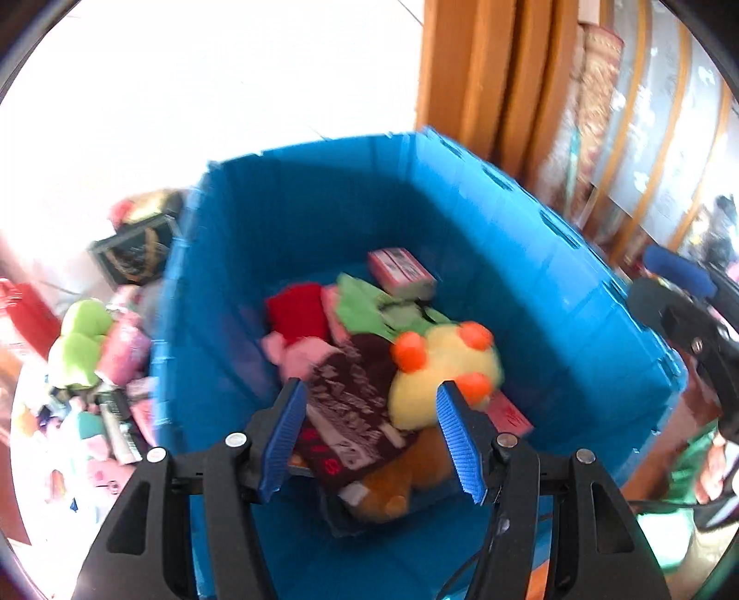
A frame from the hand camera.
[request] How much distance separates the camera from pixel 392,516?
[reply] About 0.237 m.
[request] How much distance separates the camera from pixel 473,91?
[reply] About 0.503 m.
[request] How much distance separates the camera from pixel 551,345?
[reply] About 0.298 m.
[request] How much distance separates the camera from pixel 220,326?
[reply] About 0.241 m.
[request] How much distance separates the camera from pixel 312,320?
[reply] About 0.441 m.
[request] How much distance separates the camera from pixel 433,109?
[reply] About 0.542 m.
